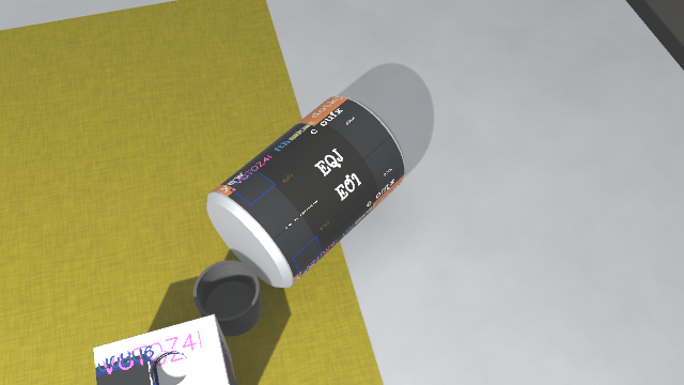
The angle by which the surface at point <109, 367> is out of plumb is 90 deg.
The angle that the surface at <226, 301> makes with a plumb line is 90 deg.
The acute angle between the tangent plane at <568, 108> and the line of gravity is 90 deg.
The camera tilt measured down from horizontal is 57 deg.
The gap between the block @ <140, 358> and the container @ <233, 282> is 7 millimetres.
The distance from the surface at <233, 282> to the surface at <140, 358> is 90 millimetres.
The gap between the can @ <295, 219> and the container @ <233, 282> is 5 millimetres.
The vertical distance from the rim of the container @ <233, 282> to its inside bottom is 23 millimetres.
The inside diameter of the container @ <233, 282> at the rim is 35 millimetres.
